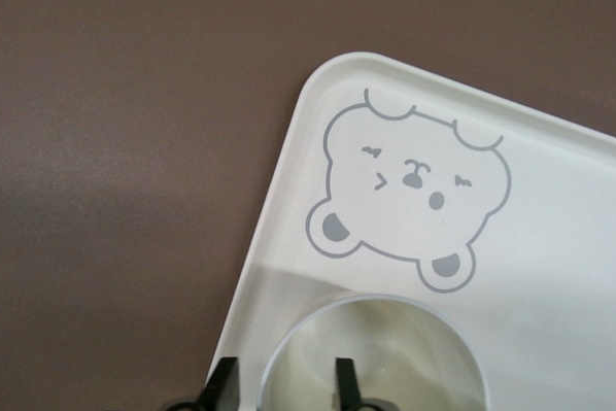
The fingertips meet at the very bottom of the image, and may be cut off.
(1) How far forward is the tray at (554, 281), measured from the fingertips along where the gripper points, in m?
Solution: 0.055 m
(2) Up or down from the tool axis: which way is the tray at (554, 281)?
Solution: up
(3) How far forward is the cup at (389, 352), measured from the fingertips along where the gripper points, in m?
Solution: 0.038 m
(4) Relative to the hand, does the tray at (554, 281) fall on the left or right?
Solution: right
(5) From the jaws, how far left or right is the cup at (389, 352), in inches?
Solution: 2.0 in to the right
